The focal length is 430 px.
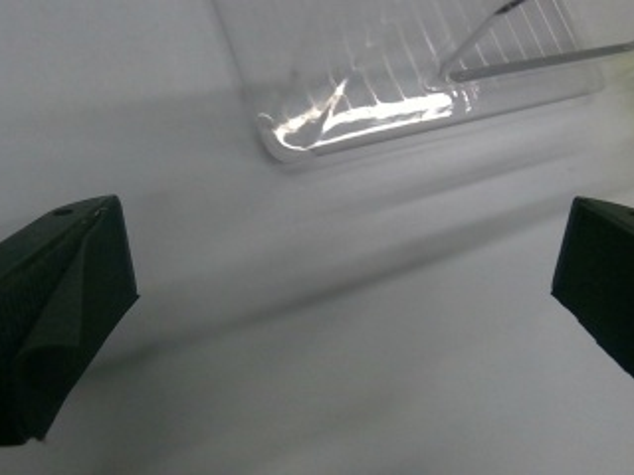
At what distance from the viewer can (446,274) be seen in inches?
5.36

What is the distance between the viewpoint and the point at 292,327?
0.118m

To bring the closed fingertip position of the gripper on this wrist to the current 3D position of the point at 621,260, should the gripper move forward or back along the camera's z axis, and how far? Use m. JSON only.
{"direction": "back", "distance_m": 0.032}

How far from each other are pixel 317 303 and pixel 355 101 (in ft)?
0.224

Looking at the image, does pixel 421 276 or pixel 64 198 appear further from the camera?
pixel 421 276

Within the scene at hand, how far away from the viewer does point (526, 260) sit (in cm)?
14.7

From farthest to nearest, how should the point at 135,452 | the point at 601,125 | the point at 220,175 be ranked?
1. the point at 601,125
2. the point at 220,175
3. the point at 135,452

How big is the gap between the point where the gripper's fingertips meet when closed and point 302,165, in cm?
3.1

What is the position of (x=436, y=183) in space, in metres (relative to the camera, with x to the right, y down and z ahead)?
(0.040, -0.018, 0.143)

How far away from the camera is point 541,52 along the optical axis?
17.6 cm

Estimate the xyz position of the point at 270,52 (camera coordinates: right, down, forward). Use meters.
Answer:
(-0.015, -0.059, 0.137)

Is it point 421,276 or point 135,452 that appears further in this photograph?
point 421,276

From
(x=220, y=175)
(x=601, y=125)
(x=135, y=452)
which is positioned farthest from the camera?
(x=601, y=125)

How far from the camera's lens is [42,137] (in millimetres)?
111

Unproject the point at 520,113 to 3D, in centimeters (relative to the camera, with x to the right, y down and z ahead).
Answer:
(7.8, -4.8, 16.3)

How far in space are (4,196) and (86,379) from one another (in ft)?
0.158

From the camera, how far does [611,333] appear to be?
0.255ft

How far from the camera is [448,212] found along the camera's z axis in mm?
141

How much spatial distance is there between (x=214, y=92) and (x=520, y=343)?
0.124 meters

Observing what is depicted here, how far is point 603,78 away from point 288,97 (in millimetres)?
145

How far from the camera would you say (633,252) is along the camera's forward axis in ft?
0.239

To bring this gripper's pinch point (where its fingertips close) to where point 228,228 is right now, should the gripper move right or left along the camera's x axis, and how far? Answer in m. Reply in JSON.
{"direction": "left", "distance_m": 0.031}

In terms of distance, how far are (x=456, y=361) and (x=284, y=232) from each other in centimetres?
6.5

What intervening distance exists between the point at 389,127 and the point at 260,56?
0.047 m

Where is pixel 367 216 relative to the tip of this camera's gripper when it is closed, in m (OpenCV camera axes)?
(0.009, -0.002, 0.025)

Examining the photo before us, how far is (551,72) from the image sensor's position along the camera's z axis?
0.574 ft

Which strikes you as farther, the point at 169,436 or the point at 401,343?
the point at 401,343
